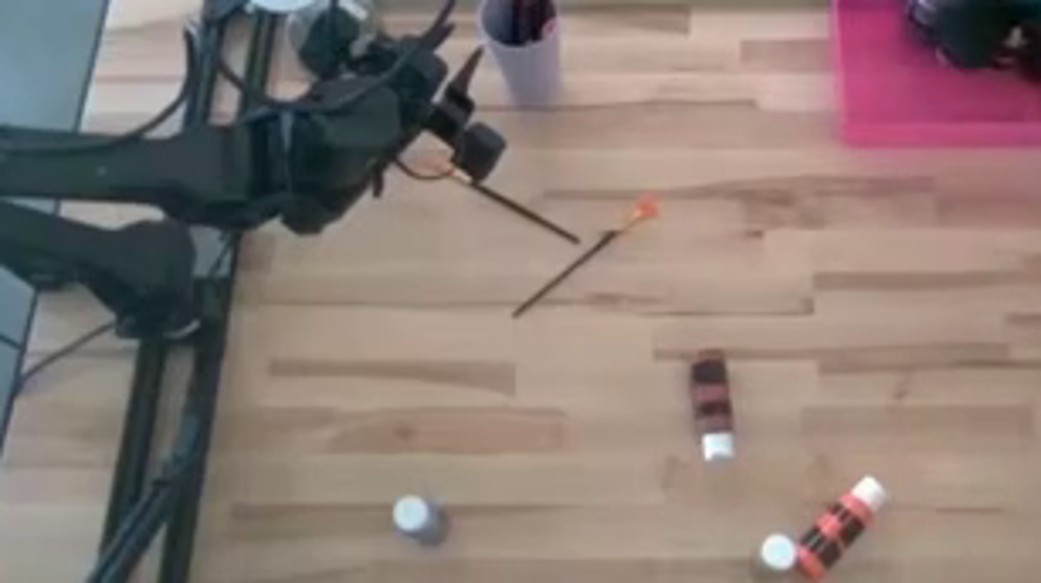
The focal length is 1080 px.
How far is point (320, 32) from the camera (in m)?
0.87
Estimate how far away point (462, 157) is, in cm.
88.4
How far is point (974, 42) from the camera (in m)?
0.86
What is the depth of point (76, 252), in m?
0.85
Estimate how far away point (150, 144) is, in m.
0.77
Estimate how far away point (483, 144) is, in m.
0.87
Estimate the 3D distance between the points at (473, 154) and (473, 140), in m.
0.01
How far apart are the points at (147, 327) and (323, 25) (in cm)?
31.5
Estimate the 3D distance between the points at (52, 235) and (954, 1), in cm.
72.8
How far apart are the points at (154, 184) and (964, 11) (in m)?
0.62
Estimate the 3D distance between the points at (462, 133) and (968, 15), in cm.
41.2
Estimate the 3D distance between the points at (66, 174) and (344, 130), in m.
0.19
